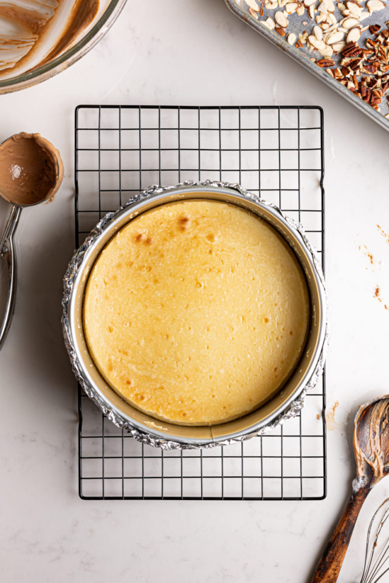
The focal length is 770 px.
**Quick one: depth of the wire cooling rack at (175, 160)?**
81.1 cm.

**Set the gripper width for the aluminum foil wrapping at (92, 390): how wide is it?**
24.9 cm.

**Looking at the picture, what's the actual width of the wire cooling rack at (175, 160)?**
25.7 cm.

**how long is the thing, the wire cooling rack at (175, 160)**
41.1 cm.

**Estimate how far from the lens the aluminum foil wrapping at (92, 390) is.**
70.9 cm.

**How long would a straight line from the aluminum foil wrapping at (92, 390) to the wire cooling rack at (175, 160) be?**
26.2 cm.

